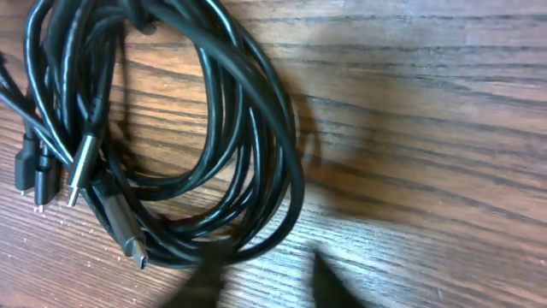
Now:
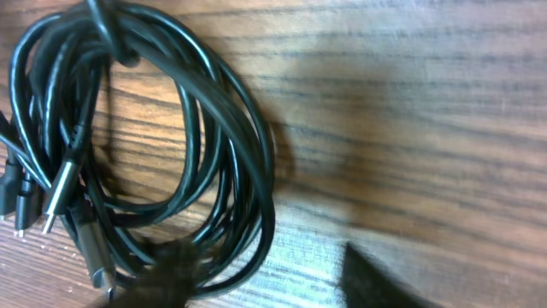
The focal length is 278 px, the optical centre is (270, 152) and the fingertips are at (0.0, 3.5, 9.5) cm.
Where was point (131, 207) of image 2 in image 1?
[150, 181]
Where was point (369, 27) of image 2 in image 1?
out of view
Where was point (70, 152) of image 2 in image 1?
[90, 126]
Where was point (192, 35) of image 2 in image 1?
out of view
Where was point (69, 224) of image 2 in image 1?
[90, 198]
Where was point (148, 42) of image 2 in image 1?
[166, 4]
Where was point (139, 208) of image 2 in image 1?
[158, 182]
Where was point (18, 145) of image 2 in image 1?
[36, 118]
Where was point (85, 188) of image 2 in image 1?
[105, 162]
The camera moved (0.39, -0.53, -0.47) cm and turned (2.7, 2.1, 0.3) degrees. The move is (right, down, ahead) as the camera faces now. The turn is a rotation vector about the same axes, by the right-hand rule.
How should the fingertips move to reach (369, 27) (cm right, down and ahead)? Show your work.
Same point in image 1: out of view, so can't triangulate
Depth ≈ 9.6 cm
Right of the camera = (x - centre x) * depth / focal length = (369 - 270) * 9.6 / 278 = 3.4 cm
Down from the camera = (y - centre y) * depth / focal length = (27 - 152) * 9.6 / 278 = -4.3 cm
Offset = (right, down, depth) - fingertips = (3.4, -4.3, 9.6) - (0.0, 3.5, 9.5) = (3.4, -7.8, 0.1) cm
Would closing now pinch that exact spot? no
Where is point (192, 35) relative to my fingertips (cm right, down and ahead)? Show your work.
Same point in image 1: out of view, so can't triangulate
Depth ≈ 10.2 cm
Right of the camera = (x - centre x) * depth / focal length = (192 - 270) * 10.2 / 278 = -2.9 cm
Down from the camera = (y - centre y) * depth / focal length = (35 - 152) * 10.2 / 278 = -4.3 cm
Offset = (right, down, depth) - fingertips = (-2.9, -4.3, 10.2) - (0.0, 3.5, 9.5) = (-2.9, -7.8, 0.7) cm
Would closing now pinch that exact spot? no
